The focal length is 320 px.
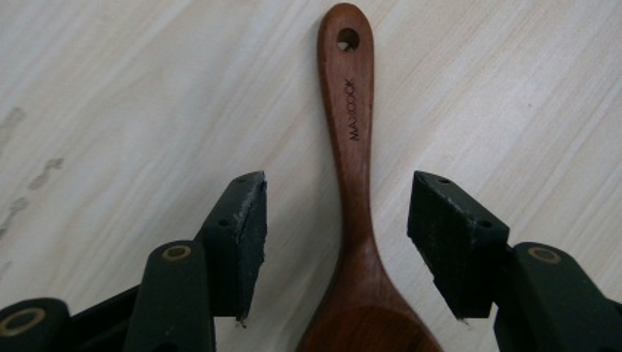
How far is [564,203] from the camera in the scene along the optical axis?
14.6cm

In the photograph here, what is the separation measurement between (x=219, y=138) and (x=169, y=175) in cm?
2.7

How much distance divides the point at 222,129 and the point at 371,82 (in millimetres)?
66

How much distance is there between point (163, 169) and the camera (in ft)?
0.451

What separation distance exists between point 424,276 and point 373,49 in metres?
0.102

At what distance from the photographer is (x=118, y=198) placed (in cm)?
13.7

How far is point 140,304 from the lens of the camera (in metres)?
0.054

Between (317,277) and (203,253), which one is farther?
(317,277)

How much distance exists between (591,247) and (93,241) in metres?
0.226

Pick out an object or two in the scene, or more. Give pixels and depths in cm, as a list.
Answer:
- spoon (354, 182): 13.0 cm

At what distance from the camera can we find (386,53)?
141mm

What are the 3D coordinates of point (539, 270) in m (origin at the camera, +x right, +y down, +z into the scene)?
(0.044, 0.018, 0.061)

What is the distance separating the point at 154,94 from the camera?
0.448ft

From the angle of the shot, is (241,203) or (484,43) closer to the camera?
(241,203)

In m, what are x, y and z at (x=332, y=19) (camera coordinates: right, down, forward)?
(0.008, -0.063, 0.128)

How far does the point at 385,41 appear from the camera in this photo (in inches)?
5.53

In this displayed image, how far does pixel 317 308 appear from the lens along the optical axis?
14.0 cm
